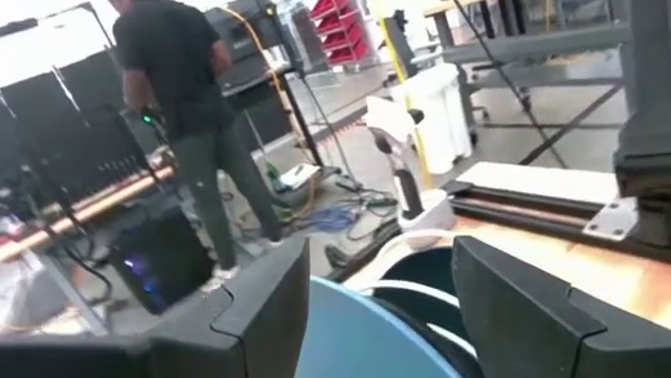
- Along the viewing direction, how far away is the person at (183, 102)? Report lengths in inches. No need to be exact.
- 92 in
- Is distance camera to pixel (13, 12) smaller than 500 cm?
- Yes
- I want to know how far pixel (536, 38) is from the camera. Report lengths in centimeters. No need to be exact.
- 225 cm
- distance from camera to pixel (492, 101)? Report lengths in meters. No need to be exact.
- 3.60 m
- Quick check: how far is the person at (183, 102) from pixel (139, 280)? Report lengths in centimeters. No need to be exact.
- 121 cm
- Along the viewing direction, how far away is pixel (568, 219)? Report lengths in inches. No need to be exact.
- 25 in
